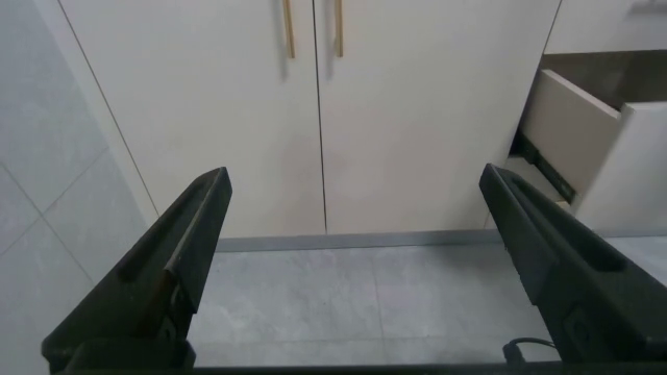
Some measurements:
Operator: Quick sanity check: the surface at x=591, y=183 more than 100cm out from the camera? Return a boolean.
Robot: false
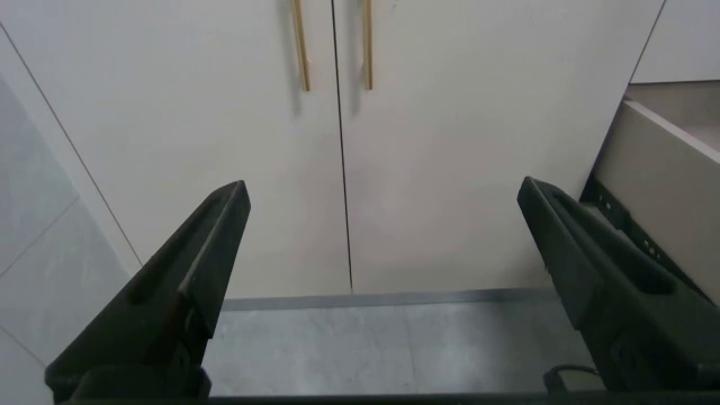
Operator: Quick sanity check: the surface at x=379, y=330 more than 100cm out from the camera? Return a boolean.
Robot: false
